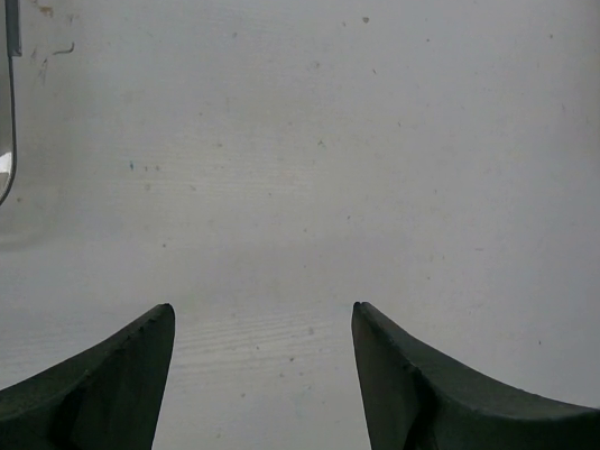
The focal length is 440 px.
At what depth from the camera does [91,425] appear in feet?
0.262

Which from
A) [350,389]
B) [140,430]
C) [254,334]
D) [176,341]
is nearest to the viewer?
[140,430]

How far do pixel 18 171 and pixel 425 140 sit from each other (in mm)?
346

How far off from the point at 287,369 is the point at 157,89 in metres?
0.249

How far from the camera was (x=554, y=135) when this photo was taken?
505 mm

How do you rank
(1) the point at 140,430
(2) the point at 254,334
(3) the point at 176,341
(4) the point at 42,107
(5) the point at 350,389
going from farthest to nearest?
(5) the point at 350,389 > (2) the point at 254,334 > (3) the point at 176,341 > (4) the point at 42,107 > (1) the point at 140,430

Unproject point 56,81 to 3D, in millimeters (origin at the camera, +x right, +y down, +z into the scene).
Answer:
(-170, -100, 301)

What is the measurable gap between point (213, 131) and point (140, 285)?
13.1 centimetres

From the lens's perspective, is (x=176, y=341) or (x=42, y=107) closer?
(x=42, y=107)

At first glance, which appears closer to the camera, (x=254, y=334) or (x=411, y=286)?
(x=254, y=334)

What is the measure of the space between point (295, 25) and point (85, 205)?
227 millimetres

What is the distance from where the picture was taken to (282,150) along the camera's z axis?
369mm

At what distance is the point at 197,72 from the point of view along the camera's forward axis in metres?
0.341

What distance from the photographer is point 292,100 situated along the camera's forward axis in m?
0.373

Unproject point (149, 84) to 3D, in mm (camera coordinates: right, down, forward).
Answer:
(-113, -105, 326)

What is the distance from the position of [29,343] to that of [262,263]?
178 mm

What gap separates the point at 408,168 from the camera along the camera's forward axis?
42.2 centimetres

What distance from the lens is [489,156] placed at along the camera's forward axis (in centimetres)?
46.4

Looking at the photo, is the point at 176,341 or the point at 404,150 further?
the point at 404,150

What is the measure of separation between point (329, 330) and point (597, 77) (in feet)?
1.490

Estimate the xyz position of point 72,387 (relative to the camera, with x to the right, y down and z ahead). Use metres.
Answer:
(-0.042, 0.030, 0.078)

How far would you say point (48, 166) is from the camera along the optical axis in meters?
0.298

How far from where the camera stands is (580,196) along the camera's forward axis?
1.713ft
